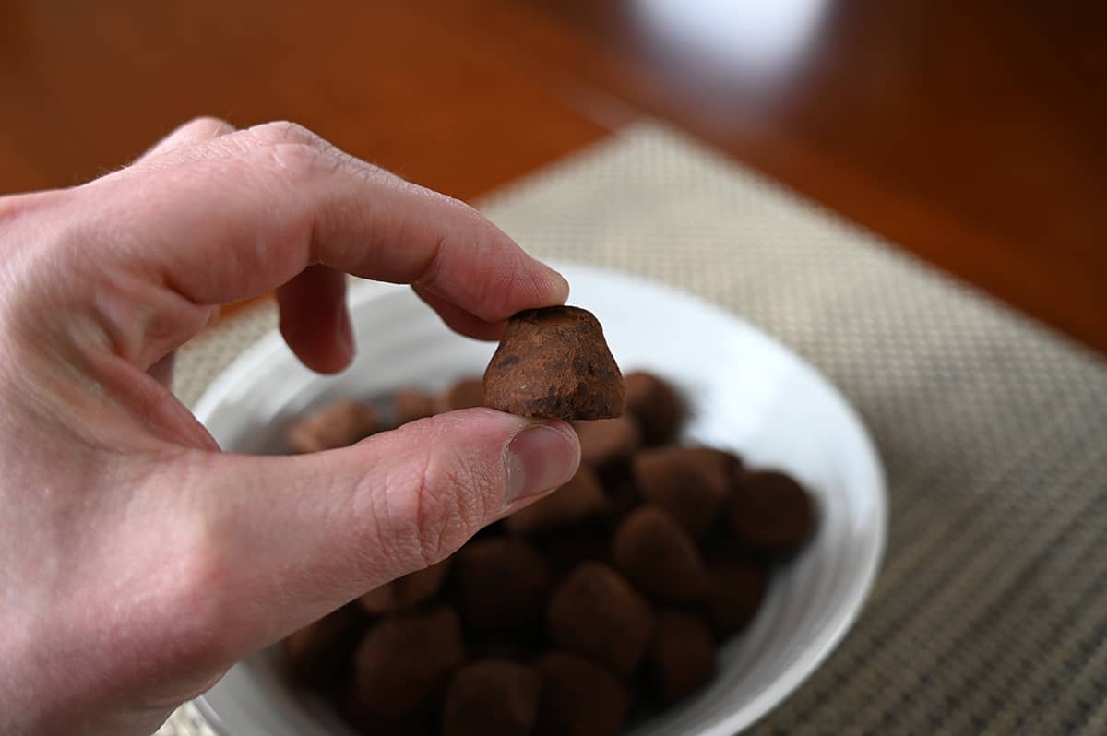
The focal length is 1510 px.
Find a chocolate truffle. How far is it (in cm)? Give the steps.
Location: (554, 367)
Opposite edges: (492, 358), (621, 378)
Size in pixels = √((621 - 492)² + (378 - 358)²) = 131 px
Physical size ≈ 2.4 cm
Depth = focal length · physical size / size in pixels = 1510 · 2.4 / 131 = 27.7 cm
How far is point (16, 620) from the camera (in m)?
0.23
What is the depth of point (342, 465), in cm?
24.3
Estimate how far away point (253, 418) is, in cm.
36.1
